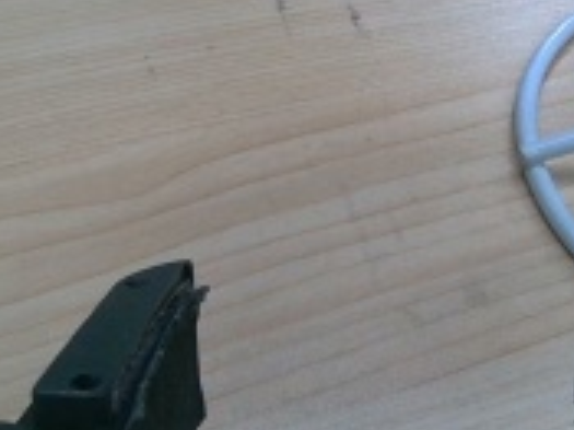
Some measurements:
The point at (14, 300) appears at a camera distance of 17 cm.
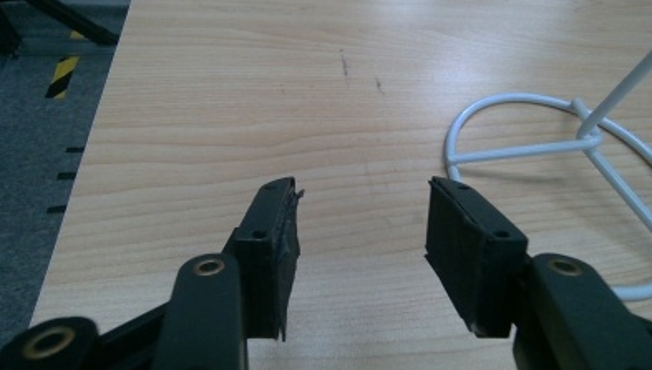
The point at (364, 251) appears at a camera distance of 17 cm.
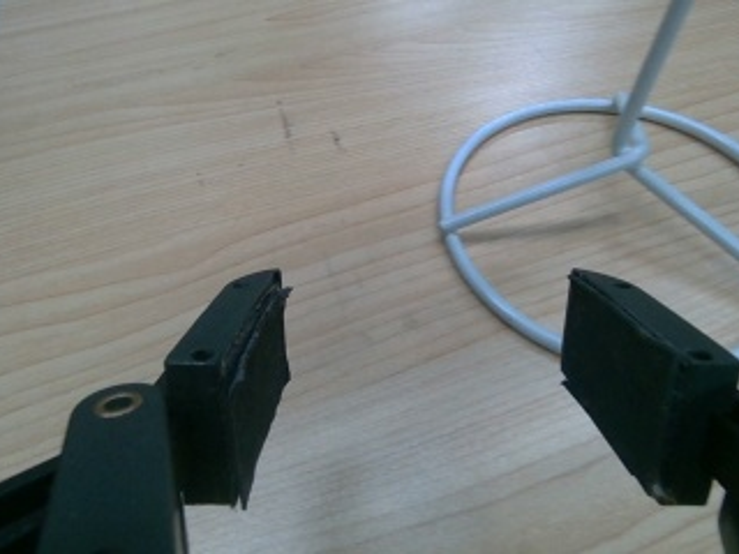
The point at (613, 171) appears at a camera distance of 17 cm.
